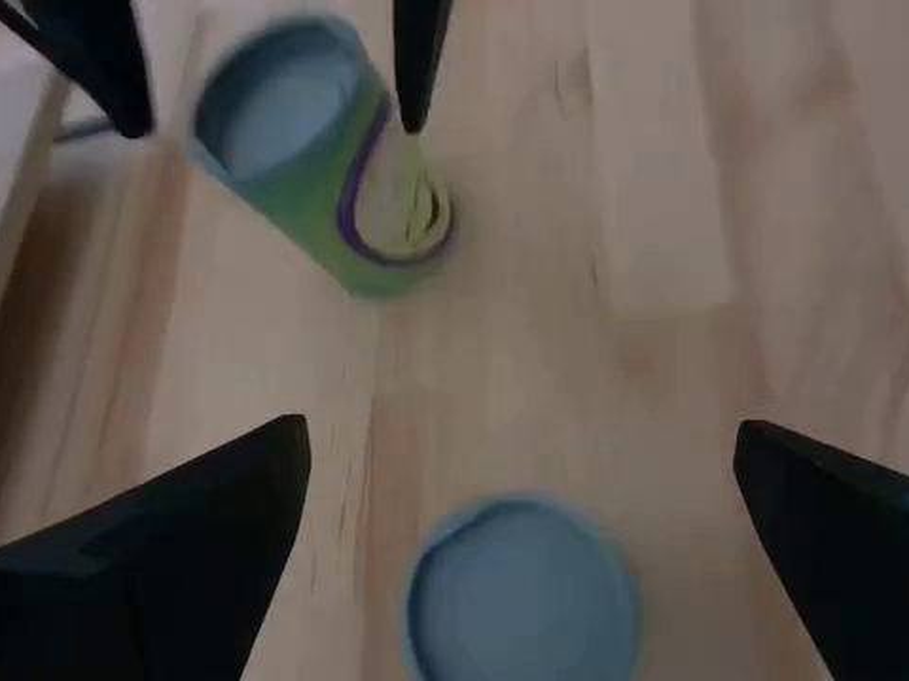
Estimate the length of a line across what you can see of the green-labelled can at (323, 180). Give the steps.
Actual size ~ 9.6 cm
Edge pixels: (244, 41), (387, 293)
Size in pixels = sqrt((387 - 244)**2 + (293 - 41)**2) = 290 px
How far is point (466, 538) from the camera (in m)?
0.17
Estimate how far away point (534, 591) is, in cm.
16.2
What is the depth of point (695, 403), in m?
0.19
